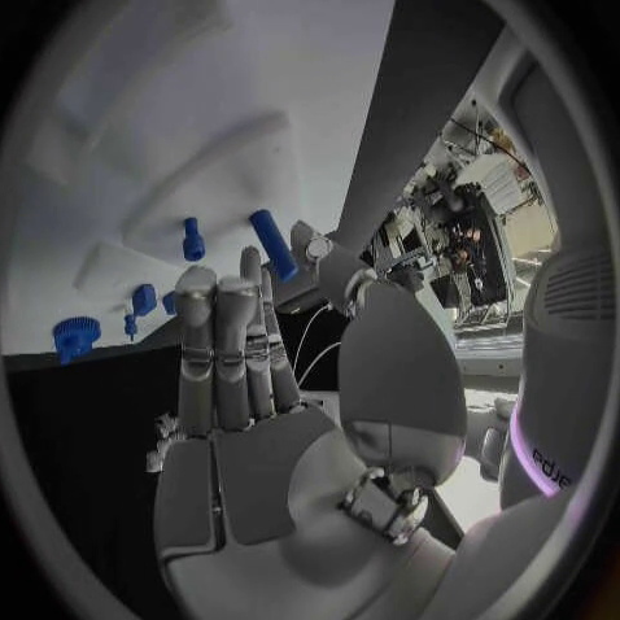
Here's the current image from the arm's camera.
**which one closer to camera, pixel (330, 136) or the blue peg at (273, 244)? Answer in a sentence.**
Pixel (330, 136) is the nearer one.

**please estimate depth for pixel (385, 153)
Answer in mm. Answer in a sentence.**
Its depth is about 121 millimetres.

**Less than 200 millimetres from the camera: is that where pixel (219, 193) is? Answer yes or no.**
Yes.

